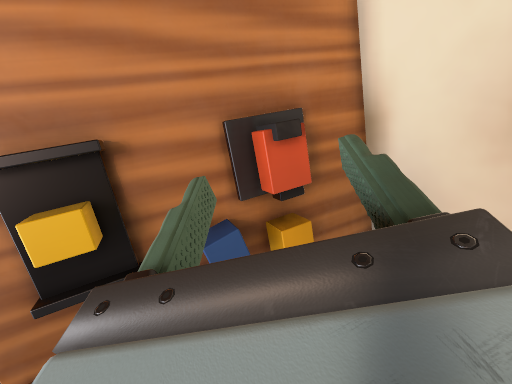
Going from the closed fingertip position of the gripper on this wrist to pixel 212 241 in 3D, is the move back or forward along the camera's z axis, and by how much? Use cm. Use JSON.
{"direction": "forward", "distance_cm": 15.1}

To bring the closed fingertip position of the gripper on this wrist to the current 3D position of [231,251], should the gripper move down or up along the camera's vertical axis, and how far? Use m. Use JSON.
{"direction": "down", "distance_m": 0.087}

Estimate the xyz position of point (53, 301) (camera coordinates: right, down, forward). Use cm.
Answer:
(-21.4, 11.6, 26.2)

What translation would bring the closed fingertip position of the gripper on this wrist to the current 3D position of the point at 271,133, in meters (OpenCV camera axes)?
(0.009, -0.057, 0.146)

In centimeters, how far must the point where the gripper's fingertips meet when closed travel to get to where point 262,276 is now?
9.7

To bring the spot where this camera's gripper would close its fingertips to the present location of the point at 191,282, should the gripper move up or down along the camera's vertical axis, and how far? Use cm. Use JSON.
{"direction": "down", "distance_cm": 3.7}

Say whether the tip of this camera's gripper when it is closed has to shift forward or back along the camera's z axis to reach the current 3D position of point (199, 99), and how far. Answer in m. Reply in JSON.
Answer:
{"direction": "forward", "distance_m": 0.160}

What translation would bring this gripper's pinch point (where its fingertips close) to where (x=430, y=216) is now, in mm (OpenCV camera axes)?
(42, 20, -78)

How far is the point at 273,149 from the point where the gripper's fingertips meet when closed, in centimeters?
15.6

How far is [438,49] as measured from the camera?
0.300 m

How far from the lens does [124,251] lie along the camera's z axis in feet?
0.968

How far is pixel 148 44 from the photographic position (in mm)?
280

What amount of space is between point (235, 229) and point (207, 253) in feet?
0.144

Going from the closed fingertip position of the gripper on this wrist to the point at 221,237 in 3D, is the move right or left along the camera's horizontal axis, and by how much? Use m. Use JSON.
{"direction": "left", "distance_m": 0.052}

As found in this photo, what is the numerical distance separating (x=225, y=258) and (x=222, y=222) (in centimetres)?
5.5

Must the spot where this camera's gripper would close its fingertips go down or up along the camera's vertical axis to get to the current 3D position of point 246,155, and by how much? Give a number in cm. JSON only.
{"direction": "up", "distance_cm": 3.7}

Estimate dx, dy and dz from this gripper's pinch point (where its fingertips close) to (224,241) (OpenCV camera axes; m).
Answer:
(-0.048, 0.073, 0.152)

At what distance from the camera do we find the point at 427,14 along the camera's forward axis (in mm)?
301

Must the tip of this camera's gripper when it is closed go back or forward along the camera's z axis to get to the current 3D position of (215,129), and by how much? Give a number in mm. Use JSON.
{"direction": "forward", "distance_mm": 174}

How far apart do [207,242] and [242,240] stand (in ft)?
0.142
